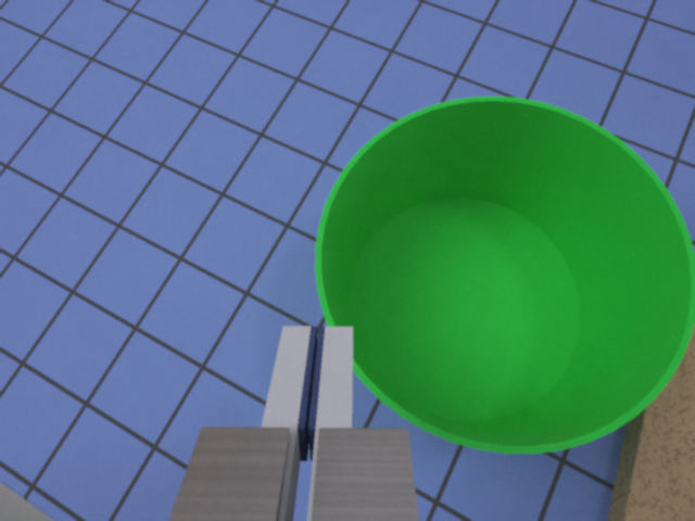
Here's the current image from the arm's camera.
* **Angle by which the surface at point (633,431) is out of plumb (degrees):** 0 degrees
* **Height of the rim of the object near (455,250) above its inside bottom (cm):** 8.1 cm
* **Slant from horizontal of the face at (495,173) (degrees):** 84 degrees
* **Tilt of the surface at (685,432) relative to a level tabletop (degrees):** 0 degrees
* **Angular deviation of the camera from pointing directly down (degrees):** 18 degrees
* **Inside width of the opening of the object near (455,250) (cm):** 13.3 cm
